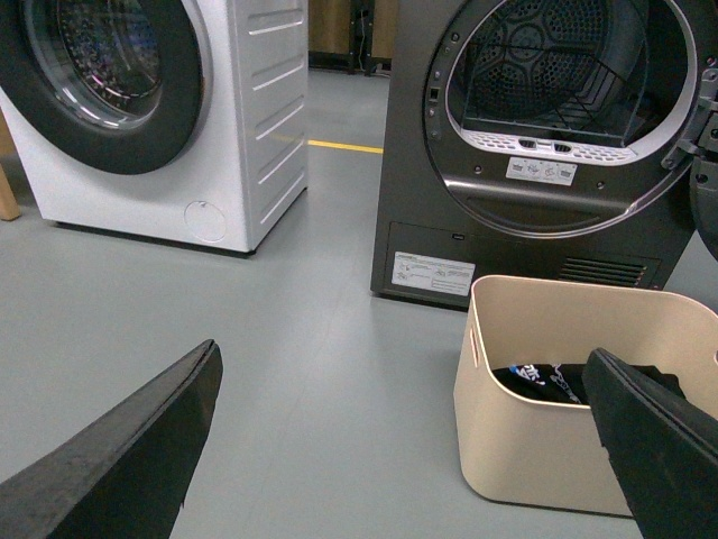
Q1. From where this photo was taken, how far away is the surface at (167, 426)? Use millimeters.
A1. About 76 millimeters from the camera.

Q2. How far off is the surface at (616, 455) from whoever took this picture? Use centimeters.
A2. The surface at (616, 455) sits about 9.1 centimeters away.

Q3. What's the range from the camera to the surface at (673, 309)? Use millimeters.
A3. The surface at (673, 309) sits about 716 millimeters away.

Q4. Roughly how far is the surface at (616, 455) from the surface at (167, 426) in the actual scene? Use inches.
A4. Roughly 3.4 inches in a straight line.

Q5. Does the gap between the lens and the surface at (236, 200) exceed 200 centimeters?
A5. no

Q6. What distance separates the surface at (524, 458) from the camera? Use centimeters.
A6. About 56.3 centimeters.

